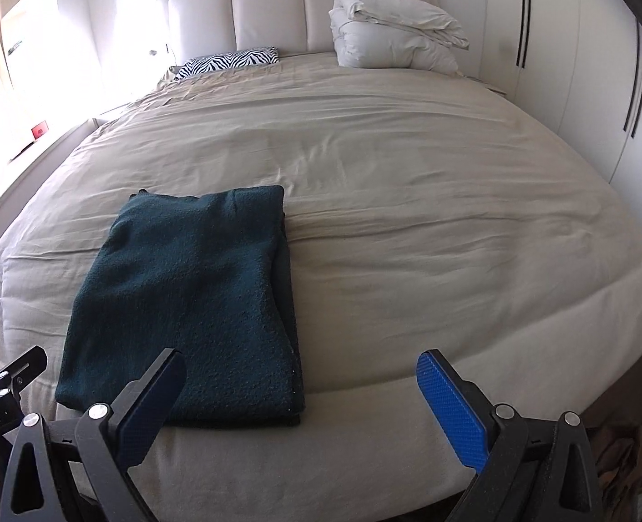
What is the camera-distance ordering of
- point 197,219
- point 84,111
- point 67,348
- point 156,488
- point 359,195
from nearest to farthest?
point 156,488
point 67,348
point 197,219
point 359,195
point 84,111

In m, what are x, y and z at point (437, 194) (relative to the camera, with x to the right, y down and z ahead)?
(0.171, -0.098, 0.382)

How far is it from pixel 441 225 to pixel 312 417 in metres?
0.270

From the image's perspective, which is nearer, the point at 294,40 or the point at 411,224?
the point at 411,224

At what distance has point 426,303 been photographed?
0.848 feet

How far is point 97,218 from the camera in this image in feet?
1.137

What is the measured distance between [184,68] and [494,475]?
1.822 metres

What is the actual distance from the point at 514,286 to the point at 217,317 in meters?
0.312

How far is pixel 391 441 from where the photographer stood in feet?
0.572

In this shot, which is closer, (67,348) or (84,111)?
(67,348)

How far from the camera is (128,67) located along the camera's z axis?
4.362ft

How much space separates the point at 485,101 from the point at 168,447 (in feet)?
3.875

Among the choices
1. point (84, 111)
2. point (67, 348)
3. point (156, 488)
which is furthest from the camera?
point (84, 111)

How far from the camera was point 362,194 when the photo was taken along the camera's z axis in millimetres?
375

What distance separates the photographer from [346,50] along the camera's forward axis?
3.437ft

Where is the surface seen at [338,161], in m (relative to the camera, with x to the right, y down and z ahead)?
(0.029, -0.160, 0.437)

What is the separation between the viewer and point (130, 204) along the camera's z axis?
1.061 feet

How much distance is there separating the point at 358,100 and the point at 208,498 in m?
0.812

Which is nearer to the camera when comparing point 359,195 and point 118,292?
point 118,292

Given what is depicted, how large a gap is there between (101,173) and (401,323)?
649 millimetres

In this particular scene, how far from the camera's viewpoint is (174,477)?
14.5 centimetres

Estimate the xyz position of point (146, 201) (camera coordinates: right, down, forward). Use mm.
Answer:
(-231, -82, 321)

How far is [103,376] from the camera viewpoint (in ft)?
0.580
